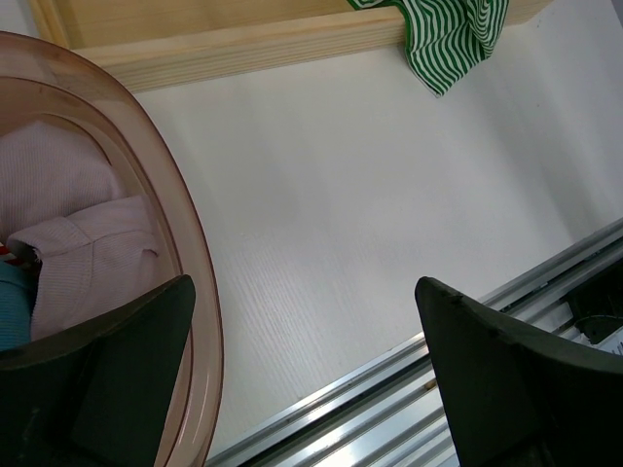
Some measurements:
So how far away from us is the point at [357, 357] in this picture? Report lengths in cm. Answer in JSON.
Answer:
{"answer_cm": 37.4}
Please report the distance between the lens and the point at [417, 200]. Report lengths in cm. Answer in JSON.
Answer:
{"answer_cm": 42.1}
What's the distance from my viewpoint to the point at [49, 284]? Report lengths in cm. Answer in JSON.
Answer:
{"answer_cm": 20.2}
